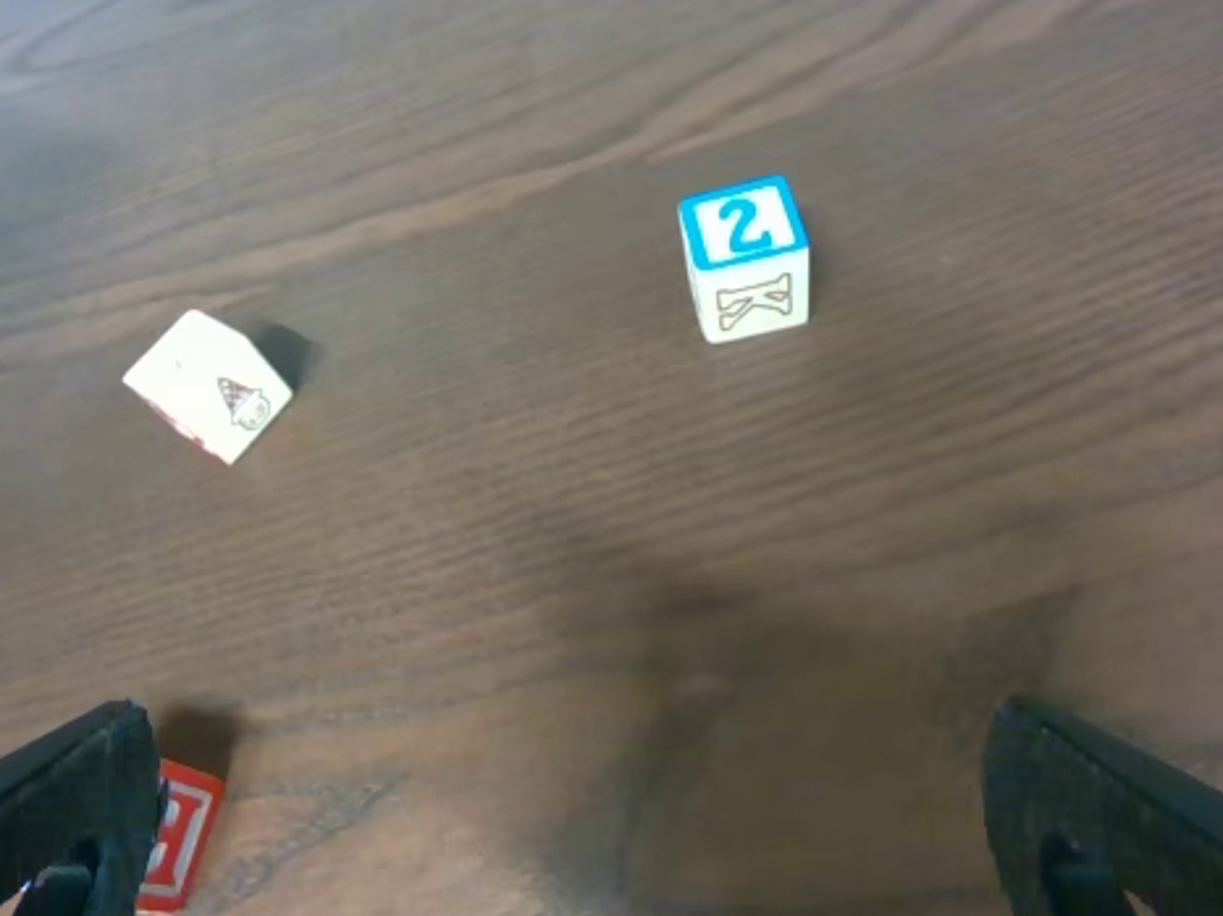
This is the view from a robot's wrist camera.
What's the grasp width for the cube at (744, 234)? Report lengths in mm.
Answer:
31
At what distance from the camera does the cube at (744, 234) appear? Report lengths in mm.
Answer:
222
